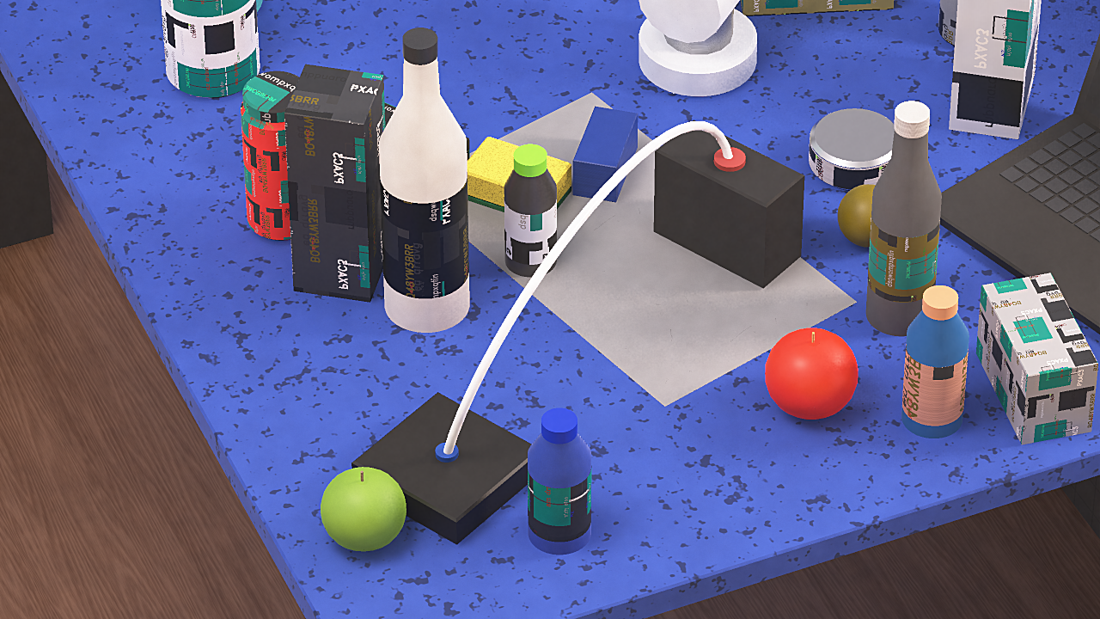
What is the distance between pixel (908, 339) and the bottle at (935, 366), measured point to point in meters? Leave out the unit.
0.03
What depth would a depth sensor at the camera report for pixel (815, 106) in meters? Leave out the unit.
4.34
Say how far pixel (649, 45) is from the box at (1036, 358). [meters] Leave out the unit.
0.59
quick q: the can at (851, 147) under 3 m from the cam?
no
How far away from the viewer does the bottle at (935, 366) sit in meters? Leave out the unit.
3.94
